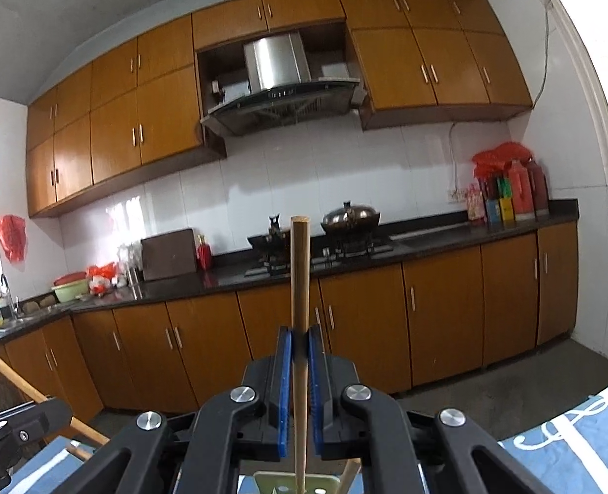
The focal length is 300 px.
Input: How far off is the point at <510, 218> from whoever took this picture? [m] Reply in plain English.
Output: The point at <510, 218> lies at roughly 1.54 meters from the camera.
Input: What's the distance to the point at <200, 242> from the camera position? [m] Reply in plain English.
Output: The point at <200, 242> has a depth from the camera of 1.87 meters.
Input: Which has the larger distance to the camera, the point at <420, 262> or the point at <272, 263>? Reply in plain English.
Output: As for the point at <420, 262> and the point at <272, 263>, the farther away is the point at <272, 263>.
